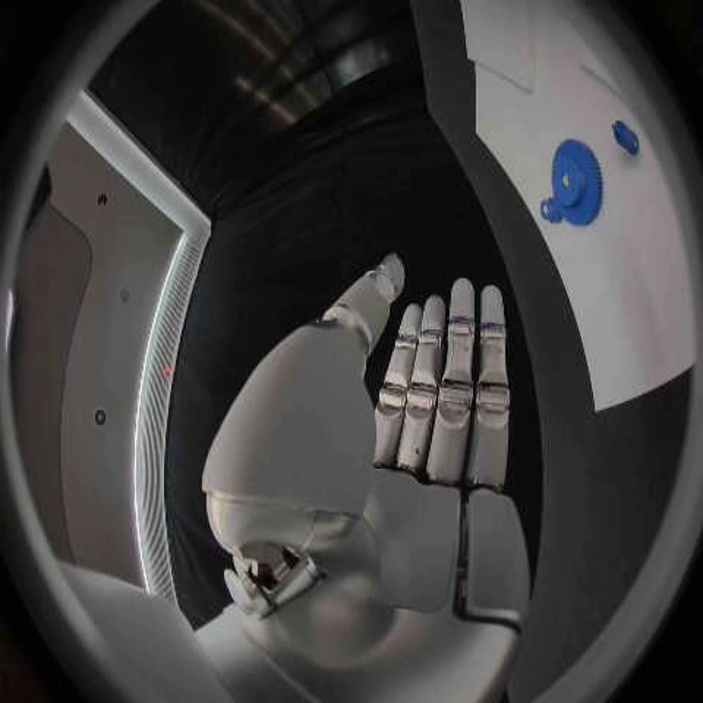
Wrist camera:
**Compared with the spot at (385, 251), is the spot at (308, 240) farther from the camera?**
yes

**How far back from the spot at (504, 220) is the spot at (186, 221) along the optical axis (cm)?**
Something like 119.9 cm.

**the spot at (199, 327) vs the spot at (380, 365), which is further away**
The spot at (199, 327), it's more distant.

**What's the distance from my viewpoint to the spot at (419, 150) (cm)?**
72.6 cm.

**The spot at (419, 150) is how far from the spot at (504, 220) (cm)?**
Estimated: 77.7 cm.

**How far is it from the spot at (380, 365) over to the spot at (186, 221) (cm)?**
~223.2 cm

